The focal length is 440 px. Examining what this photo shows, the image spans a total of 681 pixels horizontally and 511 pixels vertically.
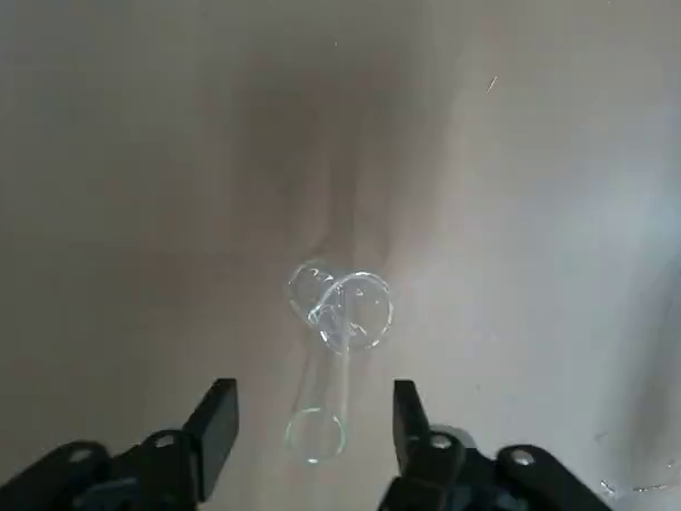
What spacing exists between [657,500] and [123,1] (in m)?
0.780

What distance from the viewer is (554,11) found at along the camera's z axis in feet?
1.106

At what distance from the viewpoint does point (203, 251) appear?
0.848ft

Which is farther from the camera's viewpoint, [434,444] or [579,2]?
[579,2]

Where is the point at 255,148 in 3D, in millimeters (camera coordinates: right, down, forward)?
(-51, -64, 260)

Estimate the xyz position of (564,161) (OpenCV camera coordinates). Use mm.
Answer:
(193, -81, 374)

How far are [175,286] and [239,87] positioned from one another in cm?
12.2

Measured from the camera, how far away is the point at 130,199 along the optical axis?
23.6 centimetres

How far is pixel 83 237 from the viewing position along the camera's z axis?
0.753 ft

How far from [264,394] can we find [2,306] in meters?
0.157

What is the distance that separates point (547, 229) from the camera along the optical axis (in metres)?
0.382

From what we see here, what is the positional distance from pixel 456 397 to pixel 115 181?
0.308 m

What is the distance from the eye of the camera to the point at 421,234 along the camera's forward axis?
32.5cm

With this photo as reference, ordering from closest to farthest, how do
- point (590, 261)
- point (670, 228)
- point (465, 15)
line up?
point (465, 15) → point (590, 261) → point (670, 228)

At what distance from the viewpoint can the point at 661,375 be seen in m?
0.514

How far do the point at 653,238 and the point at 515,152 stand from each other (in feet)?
0.736

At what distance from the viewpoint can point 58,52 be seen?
21.0 cm

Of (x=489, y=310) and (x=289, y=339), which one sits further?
(x=489, y=310)

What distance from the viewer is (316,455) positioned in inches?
12.70

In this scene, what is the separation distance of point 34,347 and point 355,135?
222 mm

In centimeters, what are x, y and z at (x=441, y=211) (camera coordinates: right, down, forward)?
(7.6, -3.3, 32.8)

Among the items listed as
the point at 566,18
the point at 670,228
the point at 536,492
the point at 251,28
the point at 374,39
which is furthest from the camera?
the point at 670,228

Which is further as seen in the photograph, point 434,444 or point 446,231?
point 446,231
